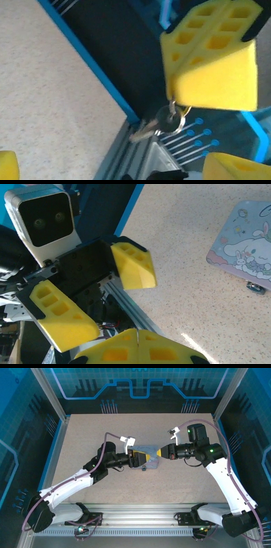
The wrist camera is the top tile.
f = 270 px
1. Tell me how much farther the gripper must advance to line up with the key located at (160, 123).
About 38 millimetres.
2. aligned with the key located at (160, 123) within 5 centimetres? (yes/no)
yes
